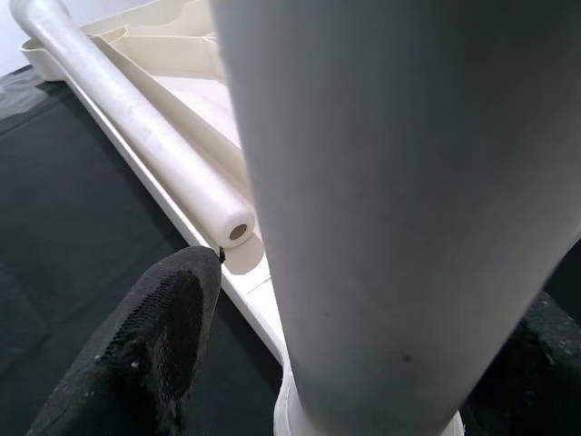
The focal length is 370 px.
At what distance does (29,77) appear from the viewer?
1.389ft

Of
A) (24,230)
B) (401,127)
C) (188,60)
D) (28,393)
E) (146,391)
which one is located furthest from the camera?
(188,60)

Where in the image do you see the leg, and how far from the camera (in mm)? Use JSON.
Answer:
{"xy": [380, 209], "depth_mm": 46}

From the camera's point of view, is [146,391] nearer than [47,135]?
Yes

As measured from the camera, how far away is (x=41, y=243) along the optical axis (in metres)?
0.251

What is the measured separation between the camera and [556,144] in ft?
0.129

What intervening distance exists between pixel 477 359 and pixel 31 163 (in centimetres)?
36.4

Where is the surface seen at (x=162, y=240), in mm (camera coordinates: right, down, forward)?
(-84, 15, 242)

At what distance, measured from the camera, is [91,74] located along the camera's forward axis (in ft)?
0.977

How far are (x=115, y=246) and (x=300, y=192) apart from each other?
22.8 centimetres

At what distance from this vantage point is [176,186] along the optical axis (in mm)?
233

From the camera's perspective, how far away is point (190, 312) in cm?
7.5

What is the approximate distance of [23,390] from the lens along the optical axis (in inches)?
7.34

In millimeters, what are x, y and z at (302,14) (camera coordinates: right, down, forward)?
(1, -21, 37)

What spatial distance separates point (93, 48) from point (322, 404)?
359mm

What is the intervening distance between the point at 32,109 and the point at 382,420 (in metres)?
0.447

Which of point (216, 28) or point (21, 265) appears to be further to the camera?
point (21, 265)

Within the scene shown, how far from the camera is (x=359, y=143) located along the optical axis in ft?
0.138
